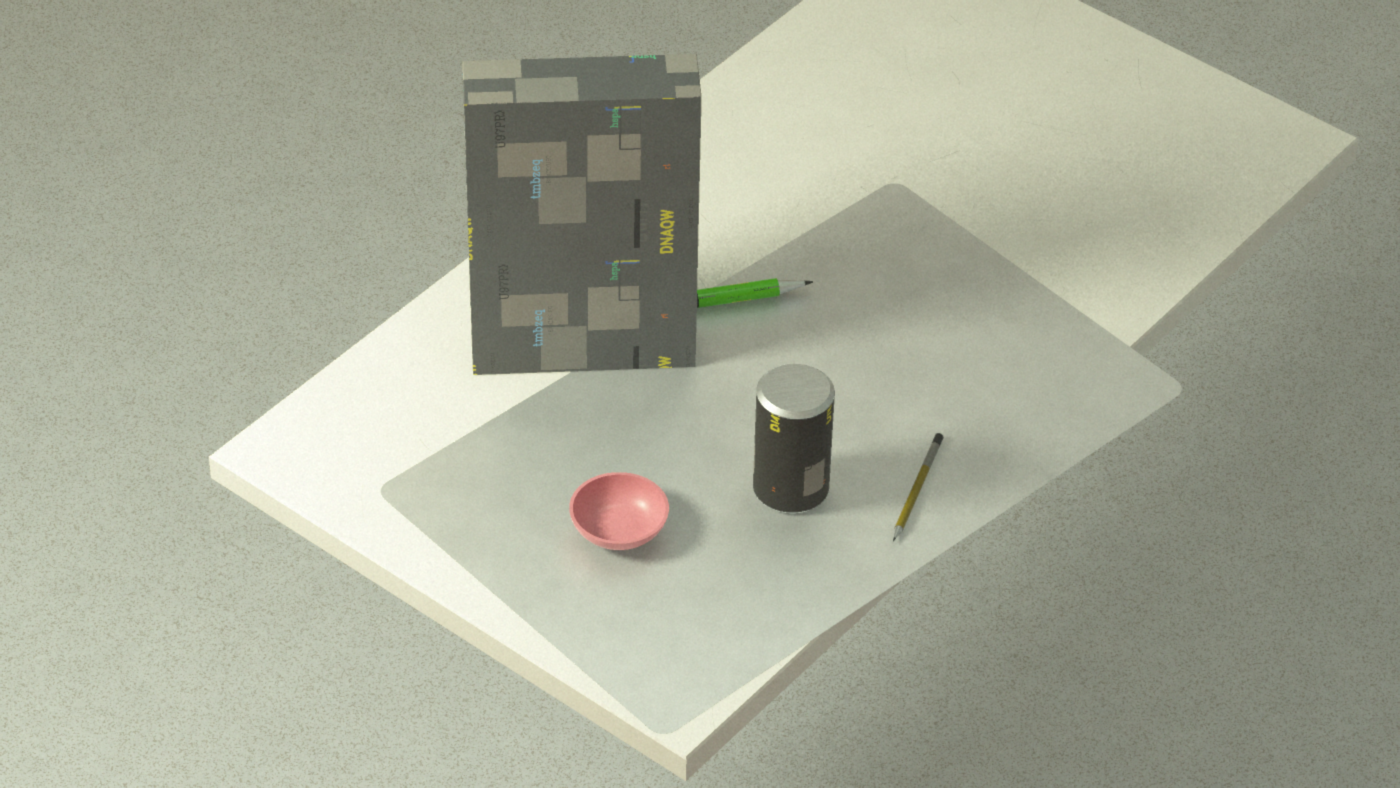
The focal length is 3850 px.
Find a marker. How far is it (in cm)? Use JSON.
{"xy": [746, 291], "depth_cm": 348.5}
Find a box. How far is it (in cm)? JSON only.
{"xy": [582, 212], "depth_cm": 329.5}
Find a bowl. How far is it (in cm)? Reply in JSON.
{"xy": [619, 510], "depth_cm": 329.8}
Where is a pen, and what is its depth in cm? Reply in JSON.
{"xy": [918, 484], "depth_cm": 332.1}
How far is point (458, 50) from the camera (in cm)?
484.8
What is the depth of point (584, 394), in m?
3.405
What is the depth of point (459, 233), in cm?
460.0
